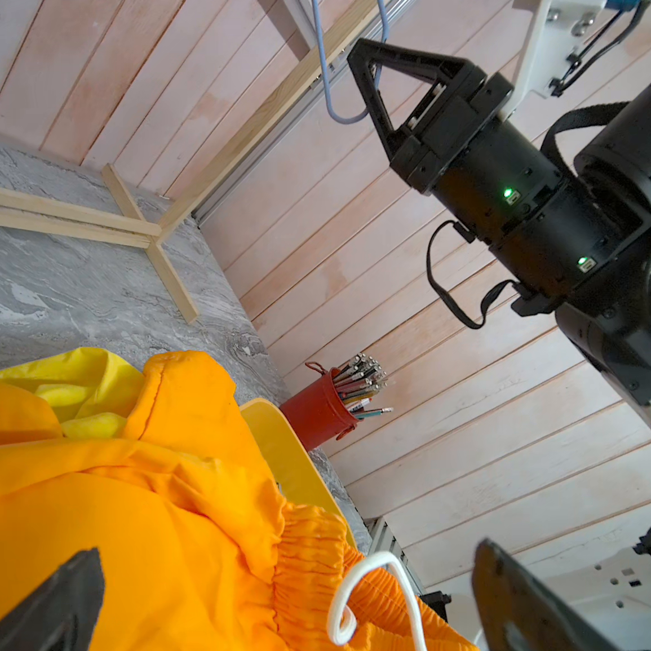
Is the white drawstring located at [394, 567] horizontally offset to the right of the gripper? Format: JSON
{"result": true}
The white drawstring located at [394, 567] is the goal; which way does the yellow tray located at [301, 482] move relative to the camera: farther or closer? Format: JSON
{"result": "closer"}
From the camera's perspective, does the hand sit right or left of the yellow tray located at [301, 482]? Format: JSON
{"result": "left"}
